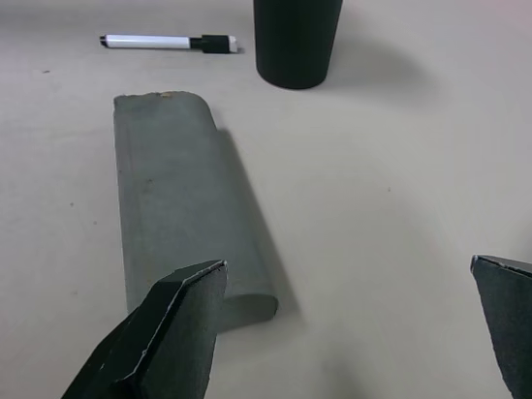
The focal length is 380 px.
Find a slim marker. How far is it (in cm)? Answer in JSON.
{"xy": [211, 44], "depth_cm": 30.8}
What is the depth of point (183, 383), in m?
0.075
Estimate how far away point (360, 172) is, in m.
0.246
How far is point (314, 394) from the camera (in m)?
0.155
